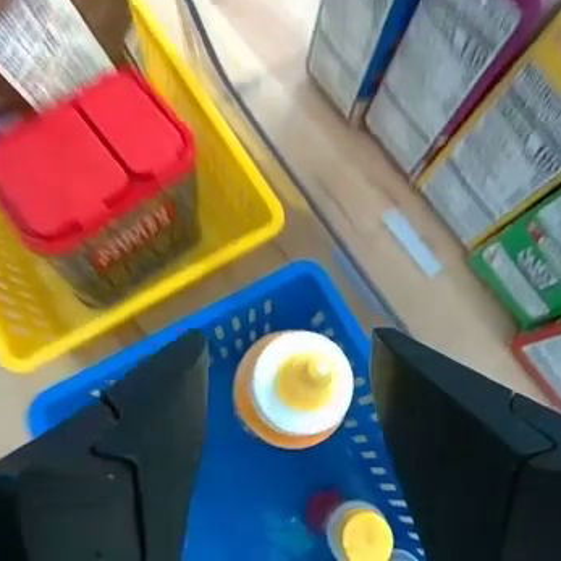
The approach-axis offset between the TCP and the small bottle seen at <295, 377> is two centimetres.
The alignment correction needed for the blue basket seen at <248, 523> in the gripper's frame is one centimetre left and twelve centimetres down.
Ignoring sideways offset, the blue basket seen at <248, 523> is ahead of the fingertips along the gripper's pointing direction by seven centimetres.
